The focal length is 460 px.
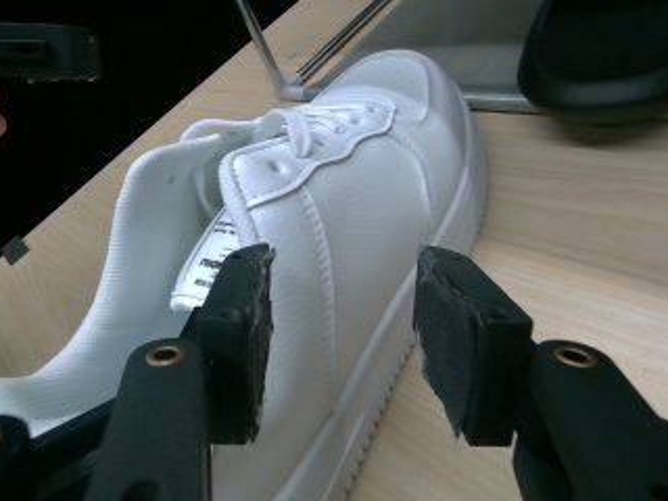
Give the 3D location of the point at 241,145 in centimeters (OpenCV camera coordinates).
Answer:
(-3.6, -4.0, 17.1)

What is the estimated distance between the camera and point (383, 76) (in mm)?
239

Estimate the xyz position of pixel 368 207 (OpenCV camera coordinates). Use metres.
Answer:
(0.012, -0.015, 0.159)

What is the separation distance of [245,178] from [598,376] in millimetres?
97

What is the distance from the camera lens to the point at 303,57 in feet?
1.463

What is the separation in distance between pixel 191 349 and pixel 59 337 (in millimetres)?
275

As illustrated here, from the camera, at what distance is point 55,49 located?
20.5 cm

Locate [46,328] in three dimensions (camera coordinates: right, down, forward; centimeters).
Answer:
(-19.9, 5.4, 30.1)

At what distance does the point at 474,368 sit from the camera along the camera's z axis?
0.240 feet

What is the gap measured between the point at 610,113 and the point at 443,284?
0.566ft

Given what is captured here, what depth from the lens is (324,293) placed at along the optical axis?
0.447 feet

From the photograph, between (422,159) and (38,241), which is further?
(38,241)

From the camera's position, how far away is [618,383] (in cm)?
6.4

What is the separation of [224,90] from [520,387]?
46.1 cm

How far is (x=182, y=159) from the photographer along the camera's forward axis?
16.1 cm

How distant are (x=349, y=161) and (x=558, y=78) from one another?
0.414 feet

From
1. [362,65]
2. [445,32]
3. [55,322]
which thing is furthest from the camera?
[445,32]

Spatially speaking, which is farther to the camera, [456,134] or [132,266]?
[456,134]

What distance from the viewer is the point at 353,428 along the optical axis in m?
0.157

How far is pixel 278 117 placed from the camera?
156 millimetres

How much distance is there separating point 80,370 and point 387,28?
37.9 cm

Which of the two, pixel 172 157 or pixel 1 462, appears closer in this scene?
pixel 1 462

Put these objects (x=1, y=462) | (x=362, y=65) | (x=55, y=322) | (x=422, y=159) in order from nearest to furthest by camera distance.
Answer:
(x=1, y=462) < (x=422, y=159) < (x=362, y=65) < (x=55, y=322)
